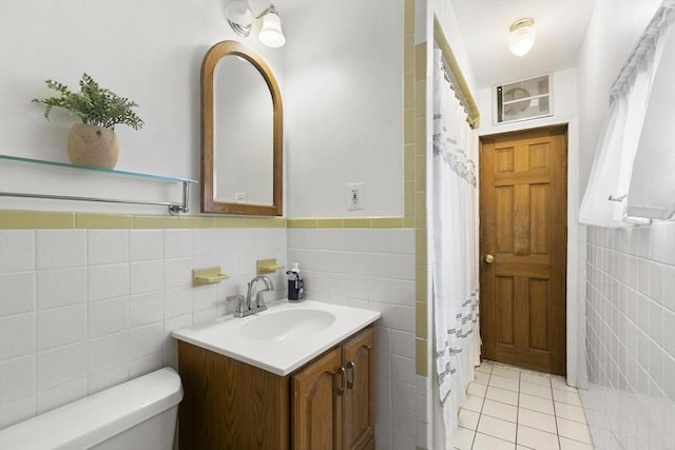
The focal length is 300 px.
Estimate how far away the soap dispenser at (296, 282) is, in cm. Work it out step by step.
Edge pixels: (294, 263), (296, 301)
Actual size ≈ 21.7 cm
Size in the image = √((296 - 294)² + (301 - 263)²) = 38 px
Depth = focal length · actual size / size in the image = 300 · 21.7 / 38 = 171.3 cm
